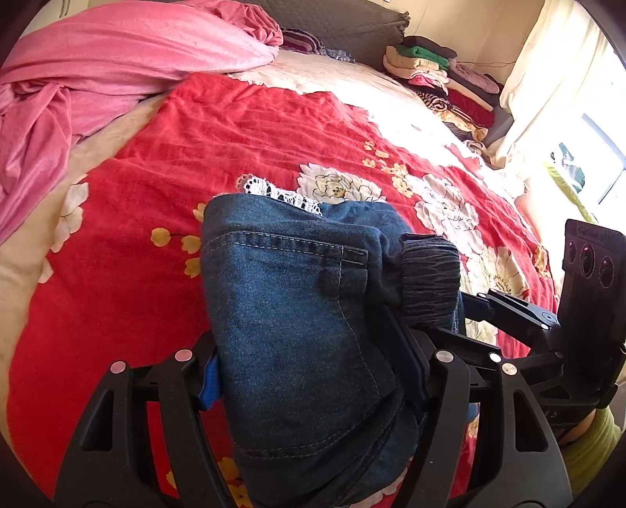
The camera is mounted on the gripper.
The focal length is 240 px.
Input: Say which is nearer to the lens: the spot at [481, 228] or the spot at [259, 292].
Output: The spot at [259, 292]
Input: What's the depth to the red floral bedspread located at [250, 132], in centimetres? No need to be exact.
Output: 32 centimeters
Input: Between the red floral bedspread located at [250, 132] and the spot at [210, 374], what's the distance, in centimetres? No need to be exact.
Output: 33 centimeters
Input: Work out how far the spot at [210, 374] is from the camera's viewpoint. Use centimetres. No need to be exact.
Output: 7 centimeters
